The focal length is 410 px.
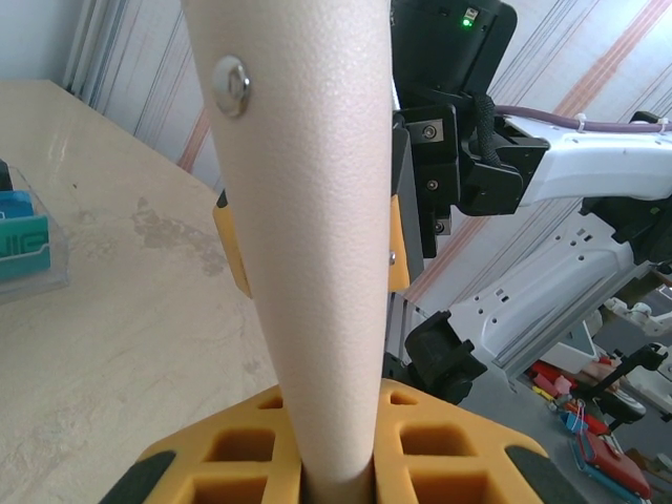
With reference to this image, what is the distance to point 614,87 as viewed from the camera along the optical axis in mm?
628

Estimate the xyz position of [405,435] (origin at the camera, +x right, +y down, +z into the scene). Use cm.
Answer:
(1.3, 3.2, 7.0)

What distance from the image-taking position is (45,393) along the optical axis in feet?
1.078

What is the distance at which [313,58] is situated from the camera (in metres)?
0.045

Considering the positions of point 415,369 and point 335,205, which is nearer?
point 335,205

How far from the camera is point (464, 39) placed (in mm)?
215

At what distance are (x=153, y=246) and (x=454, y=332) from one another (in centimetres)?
39.6

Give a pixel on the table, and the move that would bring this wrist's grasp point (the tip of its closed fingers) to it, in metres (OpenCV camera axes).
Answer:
(126,315), offset (-0.218, 0.036, 0.336)

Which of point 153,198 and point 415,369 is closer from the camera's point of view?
point 415,369

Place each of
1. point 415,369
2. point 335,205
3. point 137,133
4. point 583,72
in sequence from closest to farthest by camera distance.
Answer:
point 335,205, point 415,369, point 583,72, point 137,133

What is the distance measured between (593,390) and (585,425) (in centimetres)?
16.6

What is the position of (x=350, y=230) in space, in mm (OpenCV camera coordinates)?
(2, -2, 51)

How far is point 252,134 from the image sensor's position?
0.154ft

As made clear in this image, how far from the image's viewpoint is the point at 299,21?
0.145 ft

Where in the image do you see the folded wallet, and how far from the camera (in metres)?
[305,231], 0.049 metres

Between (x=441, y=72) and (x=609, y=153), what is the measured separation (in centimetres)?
19.1

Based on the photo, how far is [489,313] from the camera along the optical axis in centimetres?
45.2

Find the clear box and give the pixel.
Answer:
(23, 244)

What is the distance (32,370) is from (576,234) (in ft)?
1.749

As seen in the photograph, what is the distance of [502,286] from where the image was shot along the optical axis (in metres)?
0.458
